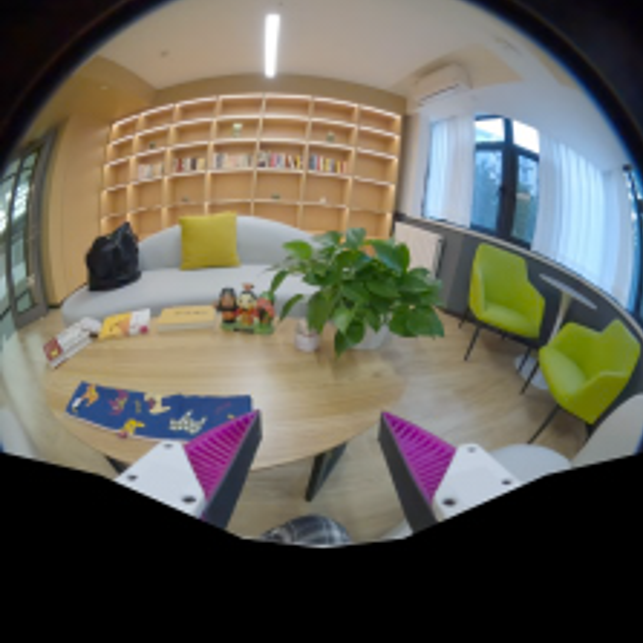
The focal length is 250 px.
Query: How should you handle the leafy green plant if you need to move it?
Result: Grip it by its pot and keep it upright, taking care not to crush the leaves.
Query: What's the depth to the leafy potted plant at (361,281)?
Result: 22.1 inches
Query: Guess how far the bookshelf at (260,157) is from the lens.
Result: 97.9 inches
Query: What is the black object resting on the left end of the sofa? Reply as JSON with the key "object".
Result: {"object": "bag"}
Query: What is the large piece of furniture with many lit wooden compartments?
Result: A bookshelf
